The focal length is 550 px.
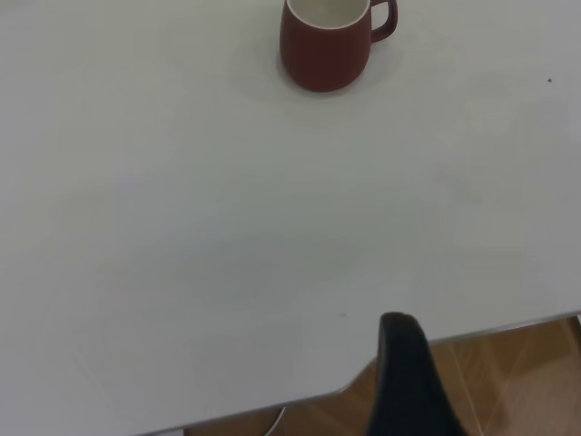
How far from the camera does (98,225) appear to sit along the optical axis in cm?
51.7

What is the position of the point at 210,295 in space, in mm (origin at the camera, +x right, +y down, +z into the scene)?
(-76, 63, 490)

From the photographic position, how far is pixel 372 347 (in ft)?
1.547

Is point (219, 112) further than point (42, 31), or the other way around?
point (42, 31)

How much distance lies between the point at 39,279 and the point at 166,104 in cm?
21.2

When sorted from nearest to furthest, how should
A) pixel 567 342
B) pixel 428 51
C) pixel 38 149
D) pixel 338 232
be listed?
pixel 567 342
pixel 338 232
pixel 38 149
pixel 428 51

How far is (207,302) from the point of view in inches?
19.17

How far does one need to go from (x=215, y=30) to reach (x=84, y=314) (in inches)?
13.26

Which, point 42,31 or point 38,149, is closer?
point 38,149

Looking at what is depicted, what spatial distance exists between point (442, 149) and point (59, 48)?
1.379 feet

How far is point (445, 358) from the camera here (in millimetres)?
1463

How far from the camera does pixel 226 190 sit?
53.4 centimetres

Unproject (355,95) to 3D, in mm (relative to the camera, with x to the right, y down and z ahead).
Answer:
(62, -135, 584)

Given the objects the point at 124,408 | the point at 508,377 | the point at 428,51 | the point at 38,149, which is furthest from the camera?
the point at 508,377

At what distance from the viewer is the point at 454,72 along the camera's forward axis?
0.598m

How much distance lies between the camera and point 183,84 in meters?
0.588

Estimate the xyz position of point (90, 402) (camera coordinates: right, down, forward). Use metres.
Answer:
(-0.166, 0.143, 0.451)

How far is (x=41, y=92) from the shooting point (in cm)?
58.1

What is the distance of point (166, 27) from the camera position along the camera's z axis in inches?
24.43

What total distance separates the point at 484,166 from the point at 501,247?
0.086 metres

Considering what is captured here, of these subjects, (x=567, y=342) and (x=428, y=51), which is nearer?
(x=567, y=342)

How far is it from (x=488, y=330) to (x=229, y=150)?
0.964 feet

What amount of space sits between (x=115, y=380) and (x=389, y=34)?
423 millimetres
